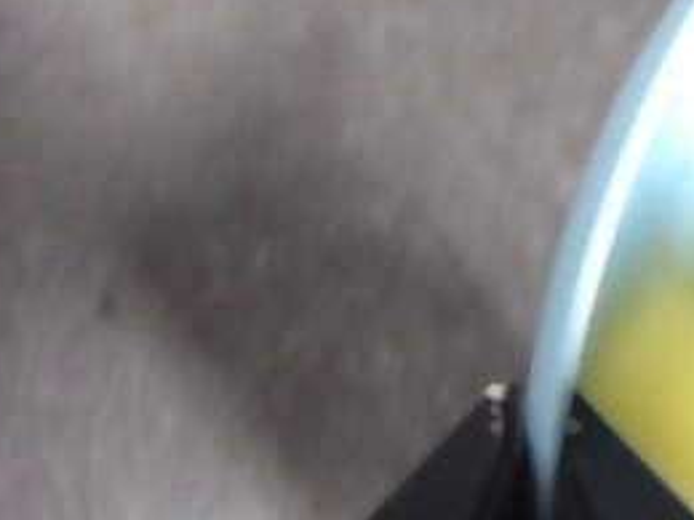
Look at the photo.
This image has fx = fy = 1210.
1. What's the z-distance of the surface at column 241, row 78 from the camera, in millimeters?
That's 288 millimeters.
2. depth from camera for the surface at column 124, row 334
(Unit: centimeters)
Estimated at 27.2 centimeters.
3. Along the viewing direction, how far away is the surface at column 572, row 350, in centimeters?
About 12.1 centimeters.
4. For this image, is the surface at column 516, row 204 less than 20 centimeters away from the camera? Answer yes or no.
No
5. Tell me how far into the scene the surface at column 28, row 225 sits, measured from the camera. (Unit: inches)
I'd estimate 10.8 inches.
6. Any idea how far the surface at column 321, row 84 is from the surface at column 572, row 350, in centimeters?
It's about 18.2 centimeters.
